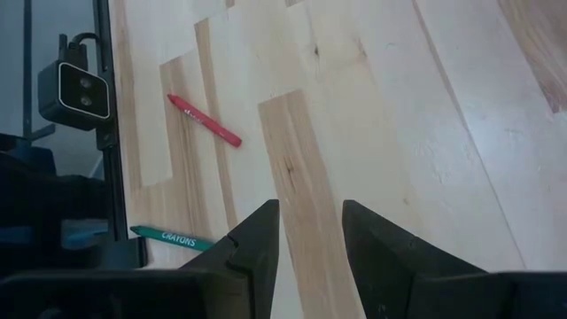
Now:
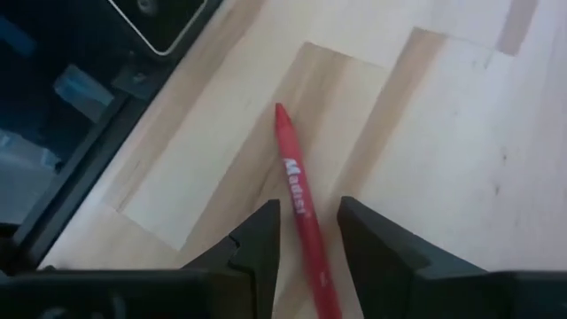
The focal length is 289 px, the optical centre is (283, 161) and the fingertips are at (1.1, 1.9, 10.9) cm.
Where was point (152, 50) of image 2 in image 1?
[102, 118]
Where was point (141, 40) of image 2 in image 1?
[95, 116]
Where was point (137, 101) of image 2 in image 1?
[114, 146]
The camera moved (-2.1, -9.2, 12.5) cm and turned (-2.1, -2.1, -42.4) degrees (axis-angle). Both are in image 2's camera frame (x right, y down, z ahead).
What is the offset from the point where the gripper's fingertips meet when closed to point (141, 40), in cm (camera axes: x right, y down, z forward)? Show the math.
Same point in image 1: (95, 116)
Lens distortion: small
Without the rotation = (95, 116) rotated by (2.1, 2.1, 42.4) degrees = (188, -4)
Shift in x = 188 - 141 = 47 px
Pixels from centre = 188 - 283 = -95 px
Depth = (focal length * move right - pixels from centre * move ahead) / shift = (289 * (-2.1) - (-95) * 12.5) / 47 = (-606.9 - (-1187.5)) / 47 = 580.6 / 47 = 12.4 cm
Right of the camera ~ -6.2 cm
Down from the camera ~ -5.3 cm
From the fingertips = (right, down, depth) - fingertips = (-6.2, -5.3, 12.4) - (1.1, 1.9, 10.9) = (-7.3, -7.2, 1.5) cm
Would the fingertips close on that exact spot? no
